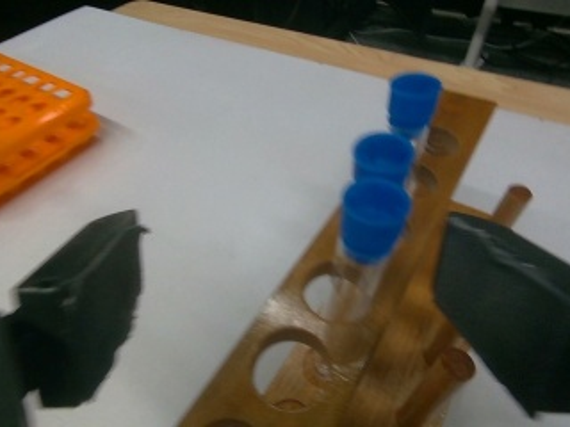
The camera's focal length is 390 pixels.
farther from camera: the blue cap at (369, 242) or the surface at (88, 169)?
the surface at (88, 169)

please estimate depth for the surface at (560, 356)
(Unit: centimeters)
7 cm

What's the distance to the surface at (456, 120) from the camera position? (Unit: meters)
0.19 m

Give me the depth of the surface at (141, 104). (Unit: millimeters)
361 mm

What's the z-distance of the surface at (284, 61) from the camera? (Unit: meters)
0.41 m

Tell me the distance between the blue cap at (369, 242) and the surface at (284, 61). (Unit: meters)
0.36 m

